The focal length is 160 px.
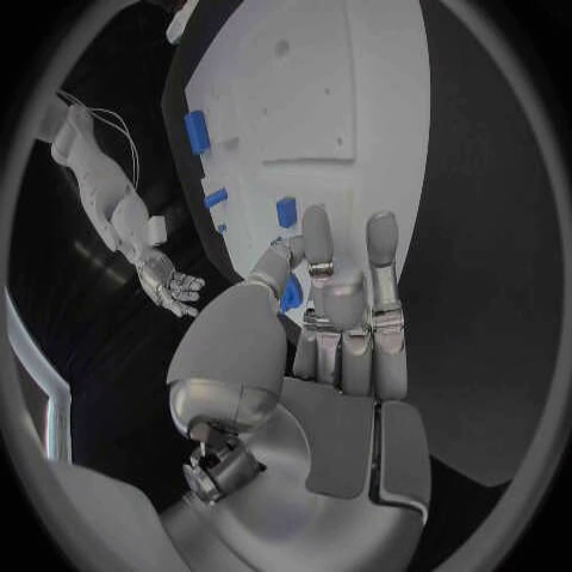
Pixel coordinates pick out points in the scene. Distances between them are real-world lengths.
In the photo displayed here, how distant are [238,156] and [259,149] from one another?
50 millimetres

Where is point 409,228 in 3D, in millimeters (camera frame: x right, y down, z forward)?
(90, -36, 100)

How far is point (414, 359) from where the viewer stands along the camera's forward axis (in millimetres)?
158

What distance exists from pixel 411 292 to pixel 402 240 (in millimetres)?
47

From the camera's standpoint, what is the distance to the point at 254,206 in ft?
0.729

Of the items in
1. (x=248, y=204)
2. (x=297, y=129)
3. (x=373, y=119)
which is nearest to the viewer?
(x=373, y=119)

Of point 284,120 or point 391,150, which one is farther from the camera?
point 284,120

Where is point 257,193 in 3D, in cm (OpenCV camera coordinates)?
(-4.2, -10.1, 20.0)

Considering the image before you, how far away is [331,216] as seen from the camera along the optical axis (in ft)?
0.456

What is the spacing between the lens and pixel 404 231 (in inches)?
4.06

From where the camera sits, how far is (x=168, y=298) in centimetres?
27.2

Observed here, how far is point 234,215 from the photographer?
0.898 feet

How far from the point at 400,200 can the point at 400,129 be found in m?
0.040

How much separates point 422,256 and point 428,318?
0.055 m

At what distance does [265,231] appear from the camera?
23.7 centimetres

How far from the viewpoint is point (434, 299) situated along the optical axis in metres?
0.112

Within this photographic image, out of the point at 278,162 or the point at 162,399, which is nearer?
the point at 278,162

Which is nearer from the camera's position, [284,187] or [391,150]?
[391,150]

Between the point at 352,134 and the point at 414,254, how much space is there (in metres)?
0.089

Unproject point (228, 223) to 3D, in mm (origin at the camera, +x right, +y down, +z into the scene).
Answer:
(-123, -105, 304)

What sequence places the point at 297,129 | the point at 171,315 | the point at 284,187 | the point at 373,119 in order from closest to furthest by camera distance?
1. the point at 373,119
2. the point at 297,129
3. the point at 284,187
4. the point at 171,315

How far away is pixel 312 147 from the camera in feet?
0.375

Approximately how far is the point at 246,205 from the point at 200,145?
0.123 meters
